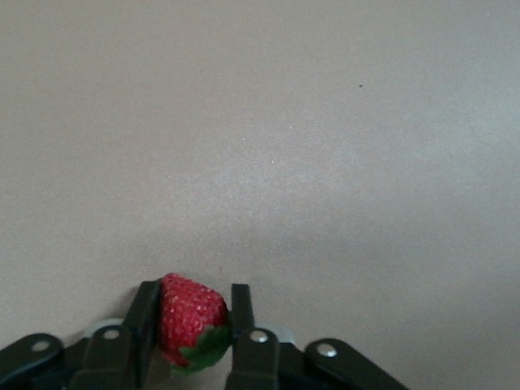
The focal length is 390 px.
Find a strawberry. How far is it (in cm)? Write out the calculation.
Position in the image: (193, 335)
Edges: (194, 281), (194, 371)
Size in pixels = 371 - 281 = 90 px
Physical size ≈ 3.1 cm
Depth = focal length × physical size / size in pixels = 390 × 3.1 / 90 = 13.4 cm
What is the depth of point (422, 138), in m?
0.224
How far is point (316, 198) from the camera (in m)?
0.194
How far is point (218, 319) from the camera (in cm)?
14.0
